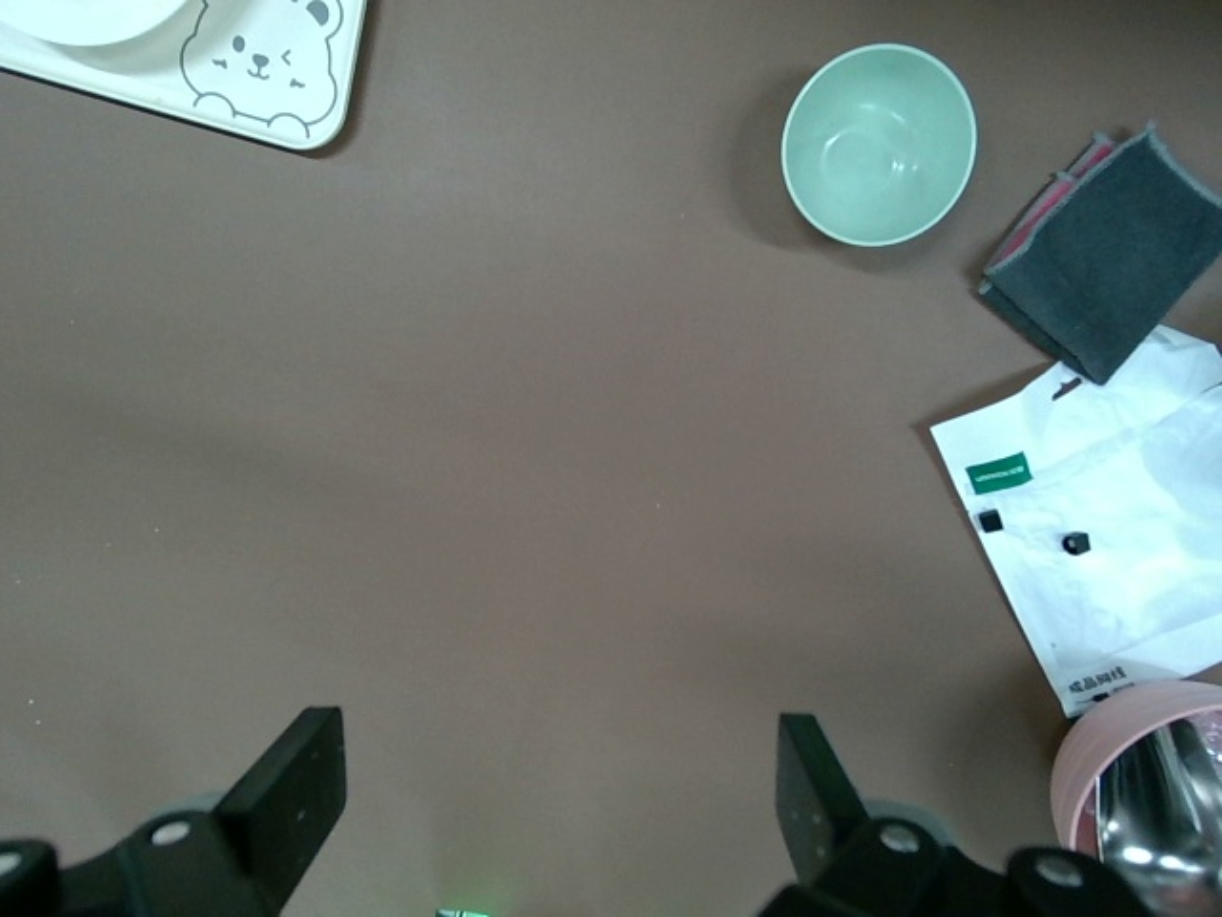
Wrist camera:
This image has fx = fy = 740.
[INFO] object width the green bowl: 119 mm
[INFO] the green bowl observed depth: 494 mm
